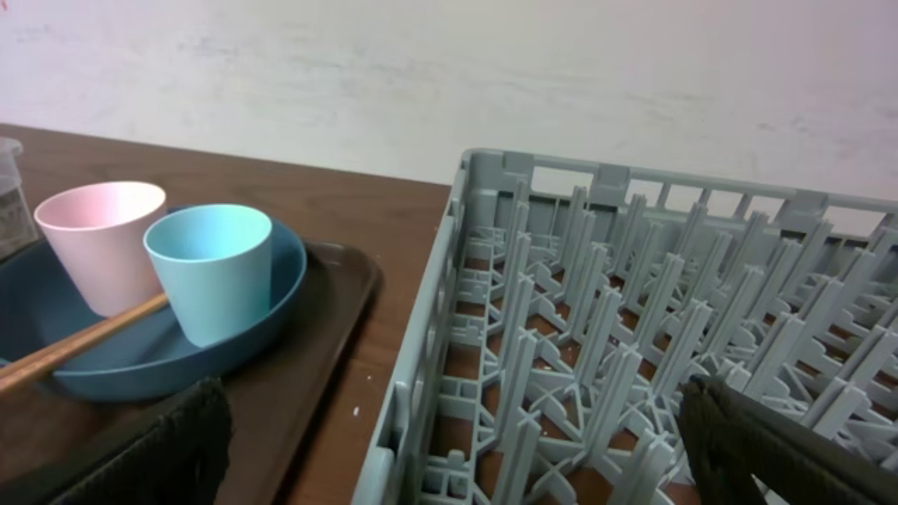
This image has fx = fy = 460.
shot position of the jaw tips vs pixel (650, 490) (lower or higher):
Higher
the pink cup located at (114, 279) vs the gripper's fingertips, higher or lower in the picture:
Higher
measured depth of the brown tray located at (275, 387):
0.30 m
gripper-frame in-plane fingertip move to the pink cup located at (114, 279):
Left: 0.23 m, down: 0.08 m
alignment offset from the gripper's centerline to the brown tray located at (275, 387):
Left: 0.11 m, down: 0.14 m
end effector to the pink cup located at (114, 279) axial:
0.20 m
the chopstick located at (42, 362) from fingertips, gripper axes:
Left: 0.21 m, down: 0.08 m, forward: 0.11 m
